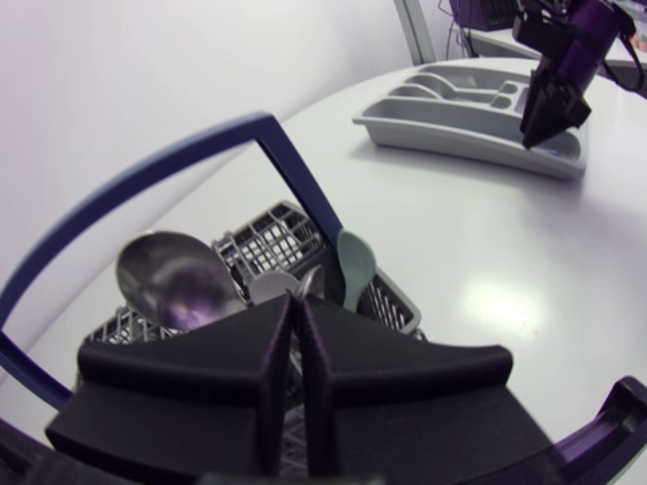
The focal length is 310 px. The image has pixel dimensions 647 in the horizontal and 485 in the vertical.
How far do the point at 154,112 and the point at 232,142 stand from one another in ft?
1.880

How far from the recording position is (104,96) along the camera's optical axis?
0.441 meters

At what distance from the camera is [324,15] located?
0.740m

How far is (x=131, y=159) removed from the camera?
0.527m

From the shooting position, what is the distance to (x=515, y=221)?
282 millimetres

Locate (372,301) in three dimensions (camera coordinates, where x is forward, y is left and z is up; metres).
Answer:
(0.167, -0.028, -0.033)

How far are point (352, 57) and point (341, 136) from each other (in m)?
0.510

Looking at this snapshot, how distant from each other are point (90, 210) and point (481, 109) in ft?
1.514

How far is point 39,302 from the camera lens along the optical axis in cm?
43.4

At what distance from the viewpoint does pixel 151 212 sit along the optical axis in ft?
1.930

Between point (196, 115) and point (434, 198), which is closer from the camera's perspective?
point (434, 198)

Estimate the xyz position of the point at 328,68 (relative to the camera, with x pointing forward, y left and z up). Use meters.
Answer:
(0.815, -0.024, 0.524)

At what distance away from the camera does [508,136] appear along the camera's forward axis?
0.366m

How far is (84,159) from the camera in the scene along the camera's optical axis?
452 millimetres

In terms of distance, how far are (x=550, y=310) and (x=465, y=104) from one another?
319mm

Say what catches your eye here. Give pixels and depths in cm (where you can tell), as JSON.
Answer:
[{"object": "pale teal plastic spoon", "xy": [356, 256], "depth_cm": 15.7}, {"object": "blue hoop handle", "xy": [302, 186]}, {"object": "big shiny metal spoon", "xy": [167, 275], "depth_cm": 13.6}]

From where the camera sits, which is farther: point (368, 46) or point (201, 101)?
point (368, 46)
